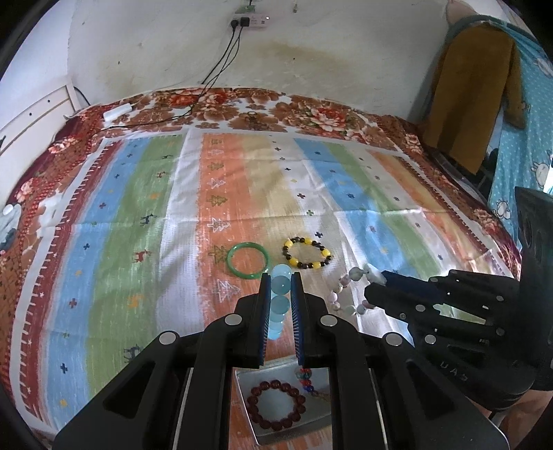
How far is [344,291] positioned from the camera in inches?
13.07

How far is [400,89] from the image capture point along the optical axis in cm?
93.9

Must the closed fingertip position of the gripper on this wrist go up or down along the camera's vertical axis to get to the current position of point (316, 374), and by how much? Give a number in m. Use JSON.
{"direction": "down", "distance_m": 0.157}

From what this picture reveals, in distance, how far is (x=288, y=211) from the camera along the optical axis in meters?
0.444

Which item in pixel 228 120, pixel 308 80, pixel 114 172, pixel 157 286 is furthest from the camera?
pixel 308 80

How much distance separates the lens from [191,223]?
14.59 inches

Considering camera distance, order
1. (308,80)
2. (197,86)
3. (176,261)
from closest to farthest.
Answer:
(176,261), (197,86), (308,80)

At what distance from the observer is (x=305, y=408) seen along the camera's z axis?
19.3 cm

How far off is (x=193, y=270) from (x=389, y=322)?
331 mm

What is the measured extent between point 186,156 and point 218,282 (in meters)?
0.388

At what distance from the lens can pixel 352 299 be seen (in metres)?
0.322

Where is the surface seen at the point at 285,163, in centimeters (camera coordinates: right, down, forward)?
(1.5, -18.3, 58.2)

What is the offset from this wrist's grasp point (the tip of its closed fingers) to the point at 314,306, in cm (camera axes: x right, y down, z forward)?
(1.5, 0.0, -4.0)

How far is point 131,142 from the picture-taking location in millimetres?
530

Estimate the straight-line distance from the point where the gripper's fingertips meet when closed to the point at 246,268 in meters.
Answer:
0.213

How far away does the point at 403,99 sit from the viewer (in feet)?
3.269

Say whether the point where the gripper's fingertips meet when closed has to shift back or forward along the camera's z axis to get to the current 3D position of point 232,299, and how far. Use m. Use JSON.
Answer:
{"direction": "forward", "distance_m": 0.161}

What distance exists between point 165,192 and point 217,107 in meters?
0.560

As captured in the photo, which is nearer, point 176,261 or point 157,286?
point 157,286

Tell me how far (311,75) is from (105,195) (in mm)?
1018

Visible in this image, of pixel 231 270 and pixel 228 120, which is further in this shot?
pixel 228 120

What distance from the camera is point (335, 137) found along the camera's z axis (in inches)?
32.49

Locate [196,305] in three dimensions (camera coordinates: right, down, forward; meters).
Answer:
(-0.118, 0.108, 0.270)

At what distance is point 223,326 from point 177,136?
697 mm

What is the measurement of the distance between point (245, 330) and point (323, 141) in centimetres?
80.8

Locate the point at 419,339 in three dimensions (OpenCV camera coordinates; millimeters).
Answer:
(76, 60, 86)

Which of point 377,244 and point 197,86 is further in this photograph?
point 197,86
